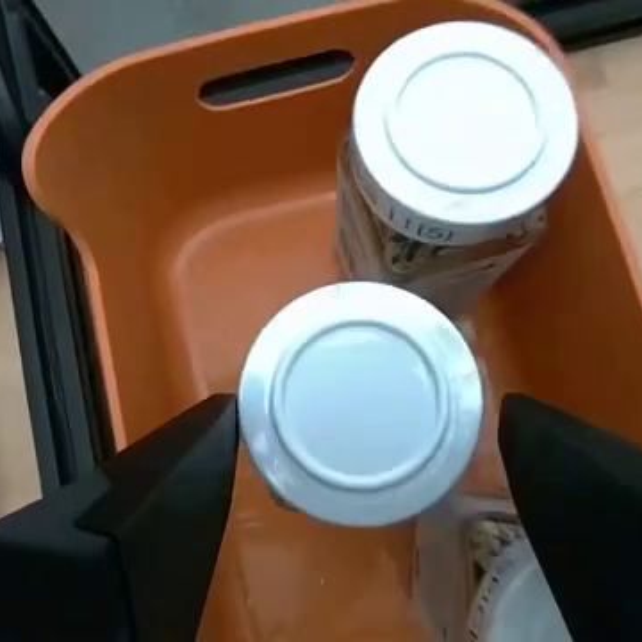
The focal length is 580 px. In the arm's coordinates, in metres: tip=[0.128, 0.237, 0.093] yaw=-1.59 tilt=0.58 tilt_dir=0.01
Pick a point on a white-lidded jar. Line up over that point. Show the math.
White-lidded jar: at (359, 402)
Where the gripper would land: (364, 427)
Error right in the picture ≈ -0.001 m
Error up in the picture ≈ 0.004 m
Picture right, in the arm's axes = (cos(yaw), sin(yaw)) = (cos(-1.59), sin(-1.59)) = (-0.019, -1.000)
Picture up, in the arm's axes = (-sin(yaw), cos(yaw)) = (1.000, -0.019)
Move = error right * picture right + error up * picture up = -0.001 * (-0.019, -1.000) + 0.004 * (1.000, -0.019) = (0.004, 0.001) m
New position = tip + move = (0.128, 0.237) + (0.004, 0.001) = (0.132, 0.238) m
Length of the move = sqrt(0.004^2 + 0.001^2) = 0.004 m
Lined up to begin with (within 0.02 m)? 0.004 < 0.02, so yes
